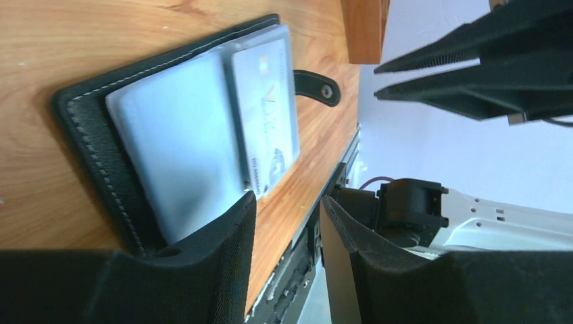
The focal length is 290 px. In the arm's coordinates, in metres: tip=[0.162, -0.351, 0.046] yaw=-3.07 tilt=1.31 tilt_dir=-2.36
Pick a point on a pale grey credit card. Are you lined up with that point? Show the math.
Pale grey credit card: pixel (265, 94)
Going straight down, the gripper lands at: (234, 193)
Offset right in the picture ≈ 0.021 m
Offset up in the picture ≈ 0.054 m
Picture right, in the arm's axes = (cos(yaw), sin(yaw)) = (cos(-3.07), sin(-3.07)) = (-0.997, -0.072)
Picture up, in the arm's axes = (-sin(yaw), cos(yaw)) = (0.072, -0.997)
Move = offset right × picture right + offset up × picture up = 0.021 × (-0.997, -0.072) + 0.054 × (0.072, -0.997) = (-0.017, -0.055) m
Target = tip + move = (0.162, -0.351) + (-0.017, -0.055) = (0.145, -0.406) m
Distance to move = √((-0.017)² + (-0.055)²) = 0.058 m
Lined up (within 0.02 m)? 0.058 ≥ 0.02, so no
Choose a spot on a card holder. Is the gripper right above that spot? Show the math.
Card holder: pixel (78, 101)
Going straight down, the gripper lands at: (234, 193)
Offset right in the picture ≈ -0.079 m
Offset up in the picture ≈ 0.047 m
Picture right, in the arm's axes = (cos(yaw), sin(yaw)) = (cos(-3.07), sin(-3.07)) = (-0.997, -0.072)
Picture up, in the arm's axes = (-sin(yaw), cos(yaw)) = (0.072, -0.997)
Move = offset right × picture right + offset up × picture up = -0.079 × (-0.997, -0.072) + 0.047 × (0.072, -0.997) = (0.082, -0.041) m
Target = tip + move = (0.162, -0.351) + (0.082, -0.041) = (0.244, -0.392) m
Distance to move = √(0.082² + (-0.041)²) = 0.092 m
Lined up (within 0.02 m)? 0.092 ≥ 0.02, so no
